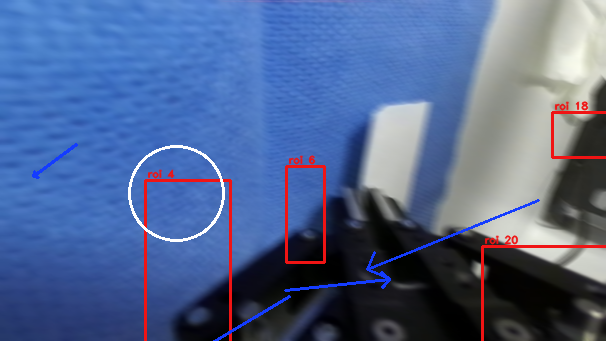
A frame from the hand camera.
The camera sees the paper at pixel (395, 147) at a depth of eight inches.
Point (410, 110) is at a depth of eight inches.
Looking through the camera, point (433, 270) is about four inches away.
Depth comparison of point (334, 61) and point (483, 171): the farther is point (483, 171).
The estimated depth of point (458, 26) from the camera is eight inches.
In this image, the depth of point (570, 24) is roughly thirteen inches.
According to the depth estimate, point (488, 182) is fifteen inches from the camera.
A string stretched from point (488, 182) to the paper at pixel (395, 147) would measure nine inches.
